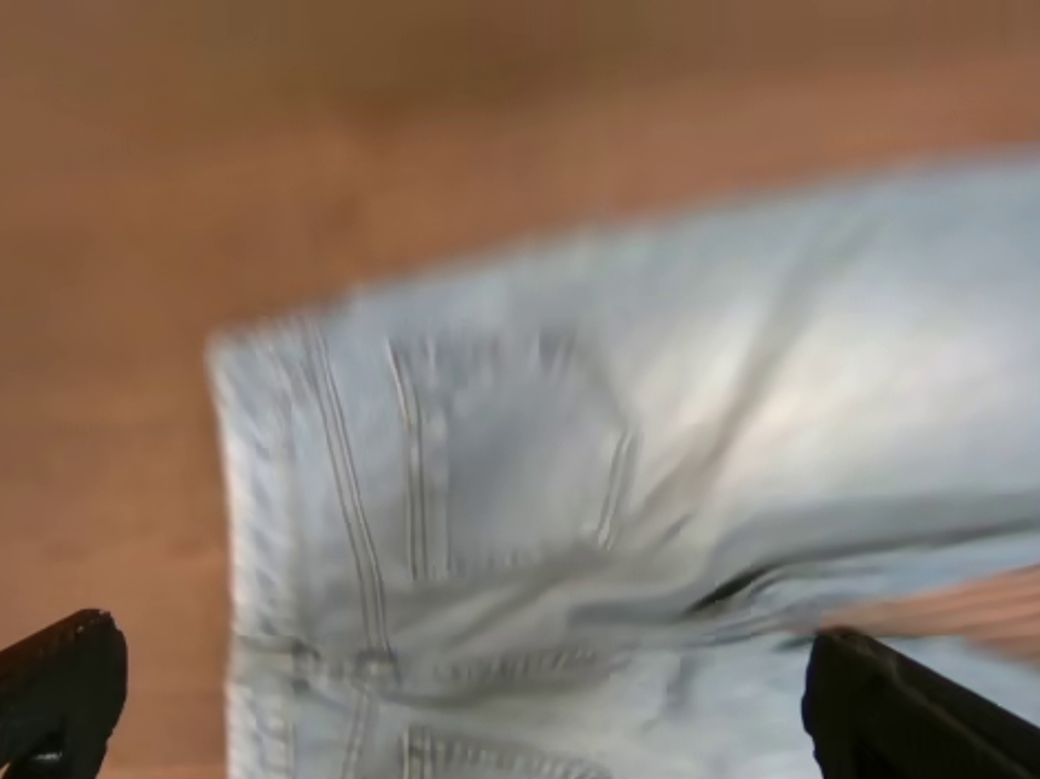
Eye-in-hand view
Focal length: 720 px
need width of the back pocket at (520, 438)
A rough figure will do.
approximately 5 inches

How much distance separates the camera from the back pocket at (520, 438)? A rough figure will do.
approximately 16 inches

